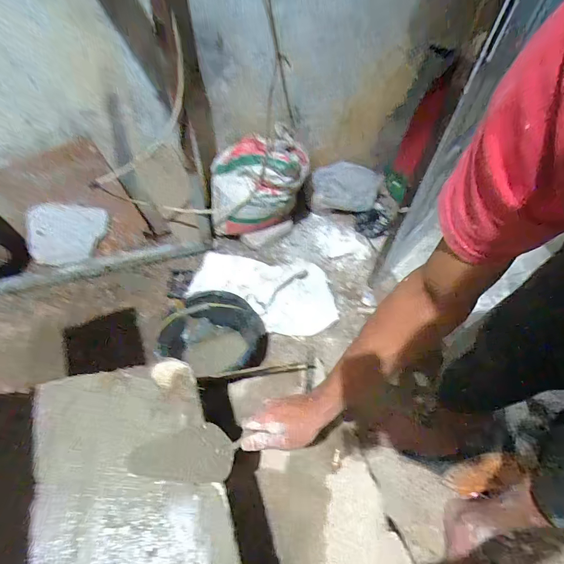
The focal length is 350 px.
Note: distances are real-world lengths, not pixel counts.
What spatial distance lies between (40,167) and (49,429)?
93.8 centimetres

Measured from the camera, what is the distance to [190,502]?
1.587 ft

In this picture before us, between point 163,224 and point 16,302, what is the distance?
1.861ft

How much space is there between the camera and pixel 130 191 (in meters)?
1.28

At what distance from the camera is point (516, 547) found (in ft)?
3.06

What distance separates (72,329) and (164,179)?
59.7 cm

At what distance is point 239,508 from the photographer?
69.0 centimetres

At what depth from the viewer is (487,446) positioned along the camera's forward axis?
988mm

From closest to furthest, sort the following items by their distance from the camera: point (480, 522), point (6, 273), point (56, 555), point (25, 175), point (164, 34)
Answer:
point (56, 555) → point (480, 522) → point (164, 34) → point (25, 175) → point (6, 273)

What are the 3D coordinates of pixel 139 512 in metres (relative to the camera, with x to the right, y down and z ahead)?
(-0.193, 0.311, 0.477)

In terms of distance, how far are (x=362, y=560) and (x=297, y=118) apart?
1.30 m

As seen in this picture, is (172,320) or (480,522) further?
(172,320)

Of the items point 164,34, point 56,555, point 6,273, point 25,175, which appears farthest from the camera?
point 6,273

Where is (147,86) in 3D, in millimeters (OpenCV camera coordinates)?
(-413, -600, 1081)

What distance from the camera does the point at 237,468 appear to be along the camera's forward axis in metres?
0.73

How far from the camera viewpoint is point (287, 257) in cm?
136.6

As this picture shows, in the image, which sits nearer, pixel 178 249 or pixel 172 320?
pixel 172 320

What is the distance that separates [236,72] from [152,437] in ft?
3.61

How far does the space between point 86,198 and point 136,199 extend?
0.557ft

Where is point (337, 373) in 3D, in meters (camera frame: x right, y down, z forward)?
(0.085, 0.140, 0.543)

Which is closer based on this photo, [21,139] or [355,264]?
[21,139]

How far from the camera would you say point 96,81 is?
100.9 centimetres

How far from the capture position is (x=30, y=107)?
1.02 meters
